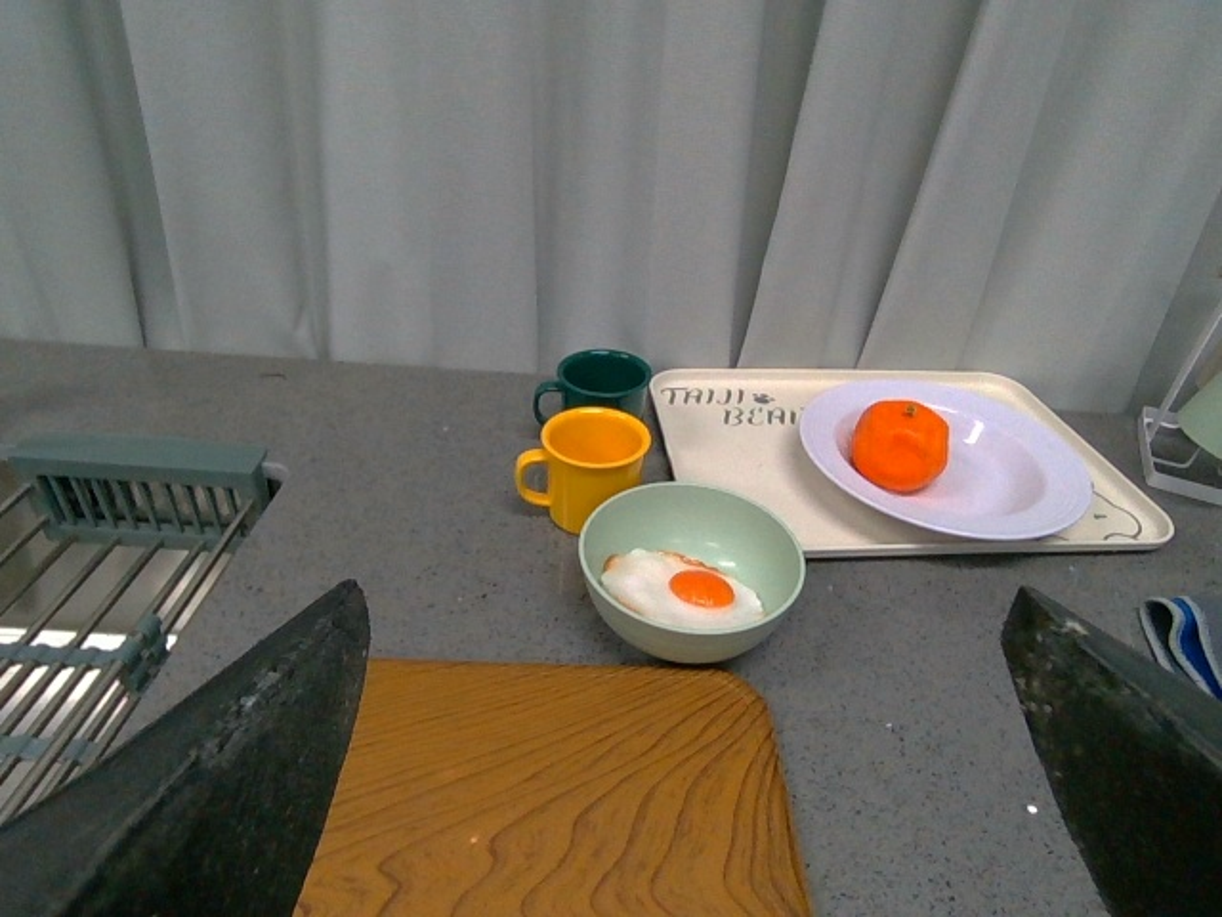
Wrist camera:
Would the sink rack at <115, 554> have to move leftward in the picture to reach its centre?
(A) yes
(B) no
(B) no
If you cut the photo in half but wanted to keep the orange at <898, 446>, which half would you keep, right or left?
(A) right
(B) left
(A) right
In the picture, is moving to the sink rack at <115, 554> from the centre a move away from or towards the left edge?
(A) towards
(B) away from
(A) towards
